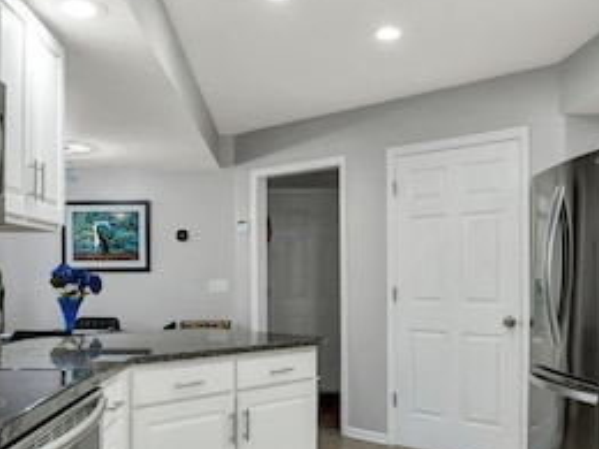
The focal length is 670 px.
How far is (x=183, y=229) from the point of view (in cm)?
576

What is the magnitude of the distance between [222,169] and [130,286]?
1.30m

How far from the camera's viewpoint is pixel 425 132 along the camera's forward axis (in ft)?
15.0

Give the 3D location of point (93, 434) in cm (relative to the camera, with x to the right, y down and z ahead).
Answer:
(-56, 57, 174)

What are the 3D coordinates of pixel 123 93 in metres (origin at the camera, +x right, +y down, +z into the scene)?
(-0.92, -0.67, 3.51)

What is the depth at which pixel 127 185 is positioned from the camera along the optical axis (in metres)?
5.86

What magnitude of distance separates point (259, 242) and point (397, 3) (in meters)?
2.73

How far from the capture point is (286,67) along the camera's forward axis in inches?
159

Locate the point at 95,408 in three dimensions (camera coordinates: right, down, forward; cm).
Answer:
(-55, 50, 173)

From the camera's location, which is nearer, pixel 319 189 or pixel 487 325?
pixel 487 325

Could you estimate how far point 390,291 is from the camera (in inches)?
181

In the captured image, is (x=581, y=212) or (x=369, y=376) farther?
(x=369, y=376)

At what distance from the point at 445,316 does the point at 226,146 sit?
2.44 meters

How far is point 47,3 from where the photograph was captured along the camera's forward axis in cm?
240

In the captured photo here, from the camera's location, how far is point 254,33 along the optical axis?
3.48 m

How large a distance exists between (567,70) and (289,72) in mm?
1590

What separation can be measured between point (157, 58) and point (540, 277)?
2.19m

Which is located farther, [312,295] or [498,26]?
[312,295]

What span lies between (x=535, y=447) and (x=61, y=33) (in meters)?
3.10

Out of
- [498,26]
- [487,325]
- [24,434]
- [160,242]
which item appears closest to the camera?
[24,434]

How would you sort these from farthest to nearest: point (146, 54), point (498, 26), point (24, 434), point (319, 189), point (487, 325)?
1. point (319, 189)
2. point (487, 325)
3. point (498, 26)
4. point (146, 54)
5. point (24, 434)

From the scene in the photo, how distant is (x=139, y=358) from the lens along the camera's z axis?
7.53 ft

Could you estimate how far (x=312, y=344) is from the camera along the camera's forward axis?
296cm
